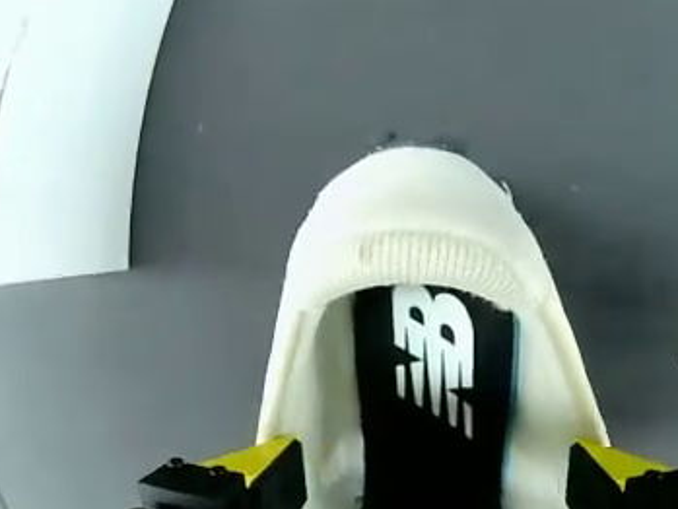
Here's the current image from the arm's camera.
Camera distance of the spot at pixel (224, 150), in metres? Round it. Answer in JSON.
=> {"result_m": 0.19}
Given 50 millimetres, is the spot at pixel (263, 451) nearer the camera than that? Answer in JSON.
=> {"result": false}
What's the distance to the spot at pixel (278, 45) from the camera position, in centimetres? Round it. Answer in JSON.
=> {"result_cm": 18}
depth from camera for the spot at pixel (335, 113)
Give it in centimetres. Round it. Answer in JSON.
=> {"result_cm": 18}
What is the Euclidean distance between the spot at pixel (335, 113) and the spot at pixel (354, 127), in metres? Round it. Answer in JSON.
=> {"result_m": 0.01}
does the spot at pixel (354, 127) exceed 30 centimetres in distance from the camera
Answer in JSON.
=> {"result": false}
